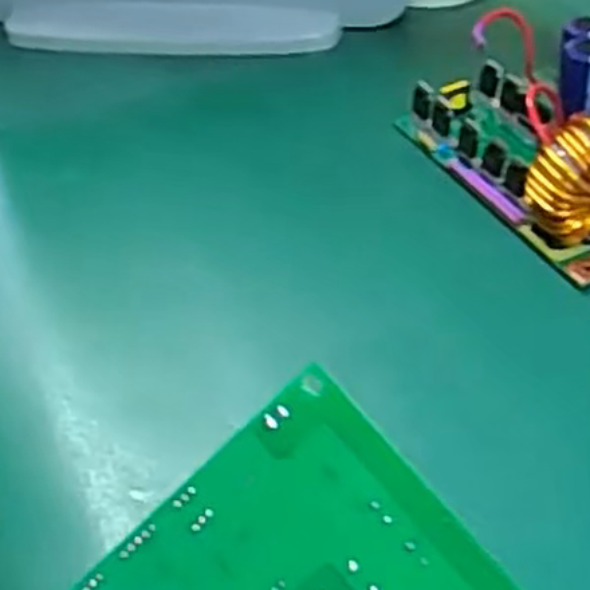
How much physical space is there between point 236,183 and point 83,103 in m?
0.17

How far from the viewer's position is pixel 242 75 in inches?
27.72

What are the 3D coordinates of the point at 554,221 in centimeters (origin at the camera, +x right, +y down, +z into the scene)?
(13.8, -3.9, 49.9)

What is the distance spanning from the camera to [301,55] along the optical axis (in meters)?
0.72

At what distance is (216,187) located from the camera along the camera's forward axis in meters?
0.59

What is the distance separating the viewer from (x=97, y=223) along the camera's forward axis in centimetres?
57.5

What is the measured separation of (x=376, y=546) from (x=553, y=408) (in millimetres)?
242

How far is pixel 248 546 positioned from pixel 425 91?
0.42 meters

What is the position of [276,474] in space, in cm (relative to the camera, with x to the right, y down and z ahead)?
(-0.4, 4.6, 24.4)

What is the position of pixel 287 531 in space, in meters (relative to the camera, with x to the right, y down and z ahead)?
(-0.002, 0.059, 0.240)

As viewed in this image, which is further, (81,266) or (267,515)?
(81,266)

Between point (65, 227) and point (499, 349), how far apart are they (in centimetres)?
26.4

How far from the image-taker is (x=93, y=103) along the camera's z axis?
2.296 feet

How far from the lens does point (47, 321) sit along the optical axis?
515mm

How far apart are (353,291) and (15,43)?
39.5 cm

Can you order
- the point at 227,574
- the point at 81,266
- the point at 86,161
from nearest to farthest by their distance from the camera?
the point at 227,574 → the point at 81,266 → the point at 86,161

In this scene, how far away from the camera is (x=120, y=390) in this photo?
1.558 ft

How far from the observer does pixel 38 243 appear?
1.858ft

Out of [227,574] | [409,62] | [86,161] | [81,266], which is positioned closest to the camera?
[227,574]

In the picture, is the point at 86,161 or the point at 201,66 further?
the point at 201,66

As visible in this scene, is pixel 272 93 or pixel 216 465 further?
pixel 272 93

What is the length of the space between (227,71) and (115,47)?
0.09 metres

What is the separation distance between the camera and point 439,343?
48.4 cm
